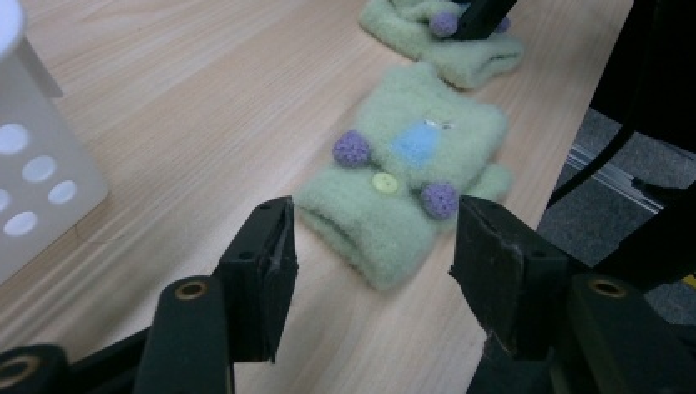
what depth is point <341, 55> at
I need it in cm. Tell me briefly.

I'd say 22.0cm.

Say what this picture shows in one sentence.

A black two-fingered gripper is held over a fuzzy green mitten-like item with purple pom-poms on a light wood-grain table.

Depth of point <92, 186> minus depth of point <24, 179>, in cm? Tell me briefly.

2.7cm more distance.

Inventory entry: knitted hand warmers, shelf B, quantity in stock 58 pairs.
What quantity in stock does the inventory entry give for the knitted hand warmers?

The entry gives 58 pairs in stock.

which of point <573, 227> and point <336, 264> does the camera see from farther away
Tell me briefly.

It would be point <573, 227>.

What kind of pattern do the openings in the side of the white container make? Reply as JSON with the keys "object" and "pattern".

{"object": "white container", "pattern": "rounded holes"}

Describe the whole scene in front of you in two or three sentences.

Your black gripper is open above a light wooden tabletop, with a fuzzy green knitted item between its fingers. A similar green item lies further back with a dark object over it, and part of a white container with holes is on the left. Beyond the table's edge on the right are a grey floor and some dark equipment.

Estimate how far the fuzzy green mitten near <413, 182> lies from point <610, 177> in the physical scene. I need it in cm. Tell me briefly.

About 135.3cm apart.

